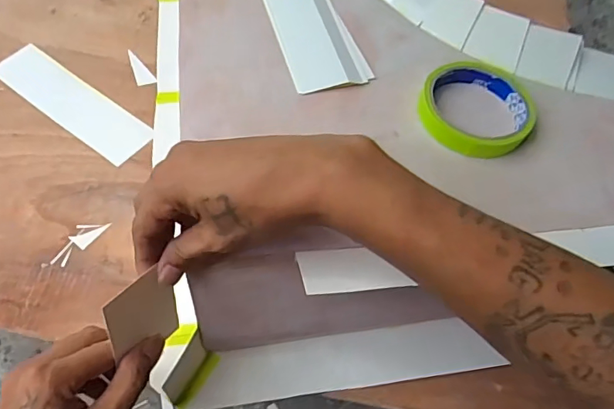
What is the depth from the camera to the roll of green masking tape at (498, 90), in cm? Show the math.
Opposite edges: (417, 112), (536, 112)
Physical size across the line of sight: about 9.9 cm
Size in the image = 536 - 417 = 119 px
Focal length: about 470 px
Depth = focal length * physical size / size in the image = 470 * 9.9 / 119 = 39.1 cm
